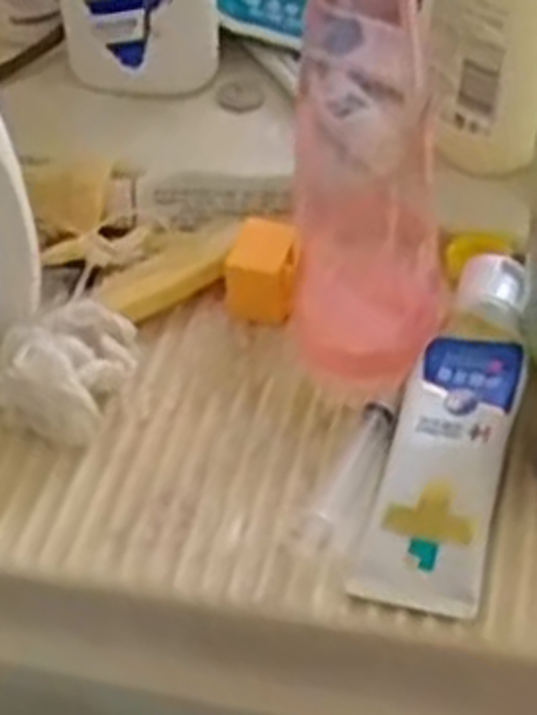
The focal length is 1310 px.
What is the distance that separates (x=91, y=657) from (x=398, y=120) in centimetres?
27.1

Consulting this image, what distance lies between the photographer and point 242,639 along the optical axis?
48.8 cm

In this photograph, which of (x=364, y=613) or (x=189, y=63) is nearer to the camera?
(x=364, y=613)

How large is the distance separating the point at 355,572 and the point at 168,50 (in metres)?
0.297

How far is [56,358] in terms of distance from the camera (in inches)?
20.61

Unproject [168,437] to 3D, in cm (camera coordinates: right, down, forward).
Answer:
(-4.1, 3.3, 53.9)

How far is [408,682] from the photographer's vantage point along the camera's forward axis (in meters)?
0.480

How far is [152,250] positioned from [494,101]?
0.556ft

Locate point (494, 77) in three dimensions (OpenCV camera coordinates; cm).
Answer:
(10.0, -12.4, 57.6)

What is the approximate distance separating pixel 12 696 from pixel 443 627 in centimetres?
18.8

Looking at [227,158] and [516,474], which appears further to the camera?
[227,158]

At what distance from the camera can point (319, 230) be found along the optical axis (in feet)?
1.964

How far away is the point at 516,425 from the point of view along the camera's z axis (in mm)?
514

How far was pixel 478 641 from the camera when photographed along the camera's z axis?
464 mm

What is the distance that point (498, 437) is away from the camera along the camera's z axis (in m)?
0.508

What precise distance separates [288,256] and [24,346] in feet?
0.374

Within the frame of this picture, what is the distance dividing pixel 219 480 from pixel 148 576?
0.168 feet

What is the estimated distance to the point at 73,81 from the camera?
0.681 meters

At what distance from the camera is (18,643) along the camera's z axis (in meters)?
0.517

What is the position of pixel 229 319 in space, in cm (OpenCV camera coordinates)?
(-1.7, -1.7, 58.4)
